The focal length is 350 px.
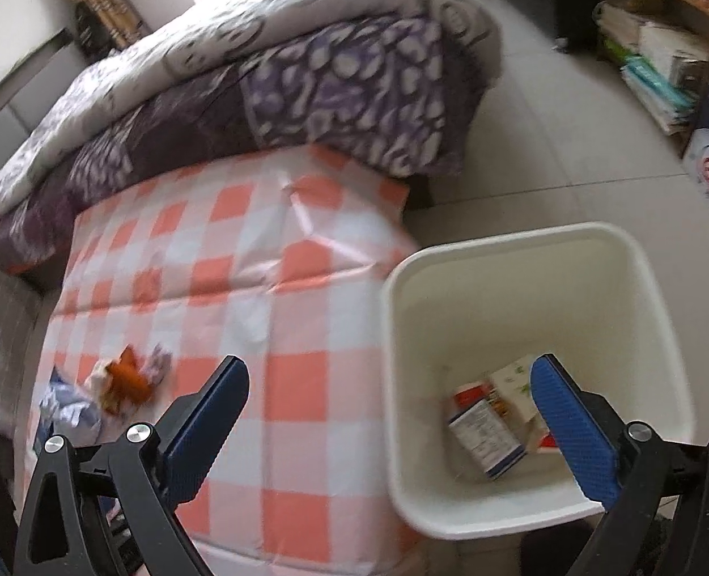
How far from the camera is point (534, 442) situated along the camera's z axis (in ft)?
1.21

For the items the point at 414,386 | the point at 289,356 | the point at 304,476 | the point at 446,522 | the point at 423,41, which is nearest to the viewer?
the point at 446,522

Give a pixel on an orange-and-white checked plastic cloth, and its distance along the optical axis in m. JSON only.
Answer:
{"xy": [301, 255], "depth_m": 0.332}

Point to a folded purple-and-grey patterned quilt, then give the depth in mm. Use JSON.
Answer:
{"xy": [290, 80], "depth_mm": 409}

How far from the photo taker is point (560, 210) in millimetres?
552

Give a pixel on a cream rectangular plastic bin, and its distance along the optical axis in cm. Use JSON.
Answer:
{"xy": [511, 513], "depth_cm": 19.4}

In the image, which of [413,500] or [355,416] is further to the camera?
[355,416]

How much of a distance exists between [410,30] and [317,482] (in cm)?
50.9

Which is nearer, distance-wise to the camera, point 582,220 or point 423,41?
point 423,41

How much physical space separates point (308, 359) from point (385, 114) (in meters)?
0.30

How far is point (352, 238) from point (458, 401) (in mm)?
256

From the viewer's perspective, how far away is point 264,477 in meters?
0.24

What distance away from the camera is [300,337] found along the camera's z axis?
0.29m

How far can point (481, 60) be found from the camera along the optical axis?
0.43 metres

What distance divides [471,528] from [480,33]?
0.61m

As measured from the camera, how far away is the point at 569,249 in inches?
10.25

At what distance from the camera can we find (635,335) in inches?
9.21

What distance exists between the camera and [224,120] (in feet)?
1.48

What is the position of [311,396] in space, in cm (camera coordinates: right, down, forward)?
(-3.4, 8.4, 26.3)

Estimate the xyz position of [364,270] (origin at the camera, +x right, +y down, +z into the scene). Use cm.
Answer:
(0.8, -1.5, 30.0)
